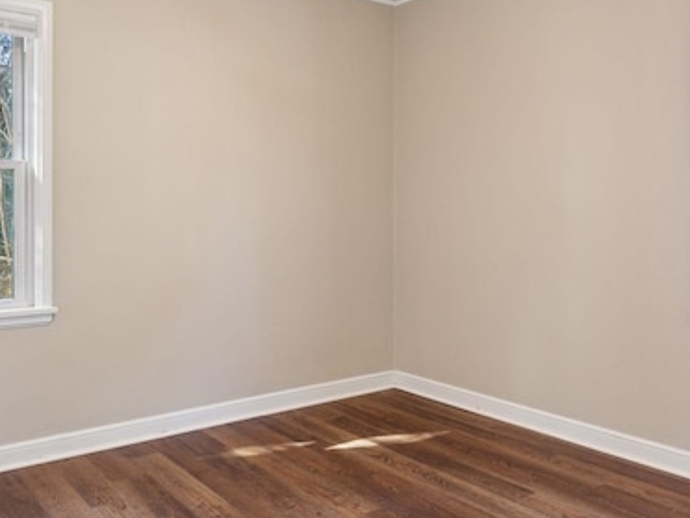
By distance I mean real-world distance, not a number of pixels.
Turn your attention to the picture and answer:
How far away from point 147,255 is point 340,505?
5.12 ft

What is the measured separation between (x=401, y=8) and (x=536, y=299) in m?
2.07

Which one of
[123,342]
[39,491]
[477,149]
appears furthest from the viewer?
[477,149]

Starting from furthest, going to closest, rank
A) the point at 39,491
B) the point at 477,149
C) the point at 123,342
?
the point at 477,149, the point at 123,342, the point at 39,491

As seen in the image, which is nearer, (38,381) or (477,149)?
(38,381)

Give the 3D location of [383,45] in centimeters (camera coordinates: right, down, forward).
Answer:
(24, -140, 444)

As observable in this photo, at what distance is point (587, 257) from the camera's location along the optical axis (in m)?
3.57

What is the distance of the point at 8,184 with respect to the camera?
3047mm

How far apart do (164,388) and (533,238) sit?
2.14 meters

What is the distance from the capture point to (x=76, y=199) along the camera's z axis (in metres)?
3.17

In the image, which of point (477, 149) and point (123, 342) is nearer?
point (123, 342)

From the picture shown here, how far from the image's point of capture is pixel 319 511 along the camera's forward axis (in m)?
2.77

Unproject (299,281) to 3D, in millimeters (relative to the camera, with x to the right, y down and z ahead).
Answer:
(-280, 132, 4102)

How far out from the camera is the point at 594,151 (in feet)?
11.5

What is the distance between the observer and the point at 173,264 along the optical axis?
140 inches

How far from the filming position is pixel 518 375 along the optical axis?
3.91 metres

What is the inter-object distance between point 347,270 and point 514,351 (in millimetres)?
1104

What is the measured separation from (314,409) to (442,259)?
3.96 feet

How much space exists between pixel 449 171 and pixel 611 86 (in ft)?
3.52

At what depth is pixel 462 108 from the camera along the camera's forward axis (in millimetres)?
4097

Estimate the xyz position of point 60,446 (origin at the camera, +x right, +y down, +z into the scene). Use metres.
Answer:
(-1.37, 0.90, 3.19)

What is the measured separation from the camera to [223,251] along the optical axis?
12.3 ft

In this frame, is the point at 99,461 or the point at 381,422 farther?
the point at 381,422
